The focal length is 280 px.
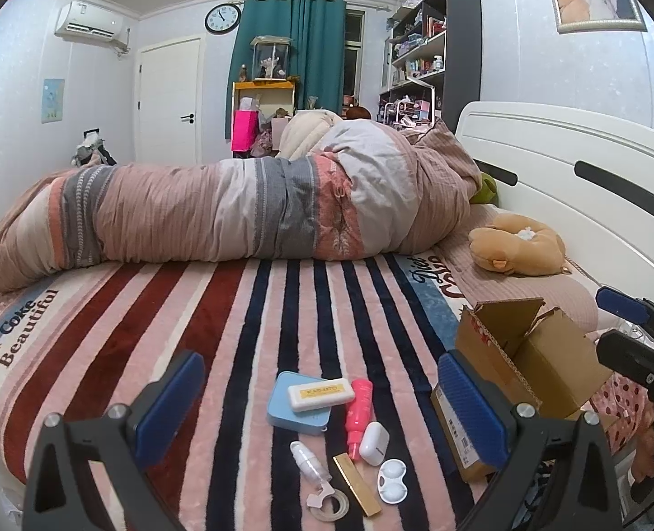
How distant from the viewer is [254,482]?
23.4cm

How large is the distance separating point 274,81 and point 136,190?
2.348 meters

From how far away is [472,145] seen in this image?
1196 millimetres

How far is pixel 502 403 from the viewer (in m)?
0.068

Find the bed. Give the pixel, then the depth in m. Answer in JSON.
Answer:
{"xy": [314, 309], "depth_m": 0.550}

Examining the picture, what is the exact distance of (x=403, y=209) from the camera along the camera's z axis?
64.1 centimetres

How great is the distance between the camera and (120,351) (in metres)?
0.361

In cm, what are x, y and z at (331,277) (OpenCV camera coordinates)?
(1.0, 3.0, 66.5)

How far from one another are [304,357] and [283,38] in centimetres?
286.7

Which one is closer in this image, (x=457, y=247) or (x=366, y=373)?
(x=366, y=373)

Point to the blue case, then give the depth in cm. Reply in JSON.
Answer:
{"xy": [284, 412], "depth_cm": 30.8}

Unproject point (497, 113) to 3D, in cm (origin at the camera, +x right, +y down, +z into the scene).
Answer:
(80.2, -71.5, 97.2)

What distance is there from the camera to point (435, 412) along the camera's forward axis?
341 mm

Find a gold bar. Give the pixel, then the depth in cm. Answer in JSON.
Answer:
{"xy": [357, 485], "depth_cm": 23.4}

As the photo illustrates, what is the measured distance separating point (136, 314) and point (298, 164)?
52.6 centimetres

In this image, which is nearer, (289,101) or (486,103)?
(486,103)

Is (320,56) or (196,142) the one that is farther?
(196,142)

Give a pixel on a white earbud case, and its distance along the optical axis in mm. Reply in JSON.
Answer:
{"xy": [375, 442], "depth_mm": 274}

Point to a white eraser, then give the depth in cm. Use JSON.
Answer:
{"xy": [321, 392], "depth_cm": 32.2}

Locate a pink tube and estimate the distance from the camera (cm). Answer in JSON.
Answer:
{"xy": [359, 410], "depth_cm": 32.0}

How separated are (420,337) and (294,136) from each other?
5.924 feet

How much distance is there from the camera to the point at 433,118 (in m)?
1.585

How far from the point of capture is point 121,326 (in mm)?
413
